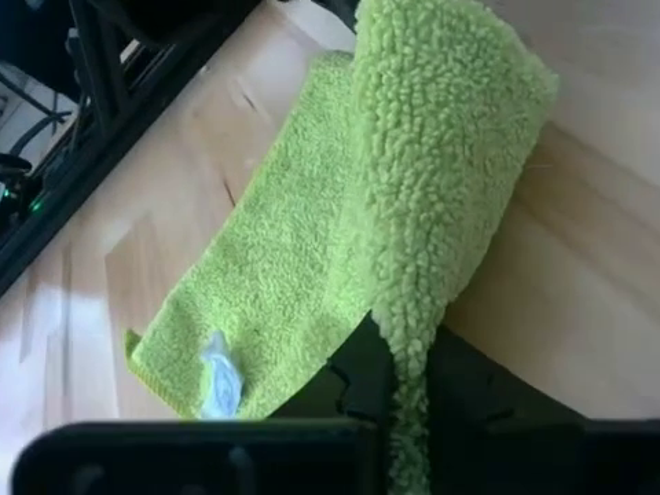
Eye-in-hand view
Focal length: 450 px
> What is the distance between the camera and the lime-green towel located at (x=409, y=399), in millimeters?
The lime-green towel located at (x=409, y=399) appears at a camera distance of 80 mm.
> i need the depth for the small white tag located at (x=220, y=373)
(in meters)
The depth of the small white tag located at (x=220, y=373) is 0.136 m.
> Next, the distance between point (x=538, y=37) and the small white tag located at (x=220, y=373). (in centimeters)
The 3D distance between point (x=538, y=37) and the small white tag located at (x=220, y=373) comes to 14.6 cm.
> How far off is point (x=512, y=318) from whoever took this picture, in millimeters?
The z-distance from the camera to point (x=512, y=318) is 109 mm.
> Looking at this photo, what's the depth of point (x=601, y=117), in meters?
Point (x=601, y=117) lies at roughly 0.115 m from the camera.
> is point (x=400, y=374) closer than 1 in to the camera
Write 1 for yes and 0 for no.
0
